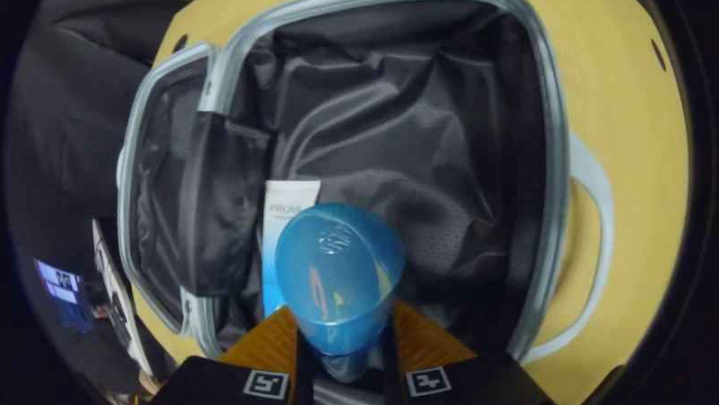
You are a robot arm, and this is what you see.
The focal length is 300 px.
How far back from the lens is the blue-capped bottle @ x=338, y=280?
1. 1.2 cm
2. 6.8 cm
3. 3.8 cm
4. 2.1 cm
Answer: 2
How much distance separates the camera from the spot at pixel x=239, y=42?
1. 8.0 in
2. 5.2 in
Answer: 1
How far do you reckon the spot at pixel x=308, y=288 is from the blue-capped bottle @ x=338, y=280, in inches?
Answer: 0.3 in.
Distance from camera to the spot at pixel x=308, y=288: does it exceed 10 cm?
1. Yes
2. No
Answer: 2
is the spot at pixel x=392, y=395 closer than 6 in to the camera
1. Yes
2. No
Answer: 1
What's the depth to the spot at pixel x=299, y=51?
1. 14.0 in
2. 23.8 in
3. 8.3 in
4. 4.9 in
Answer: 3
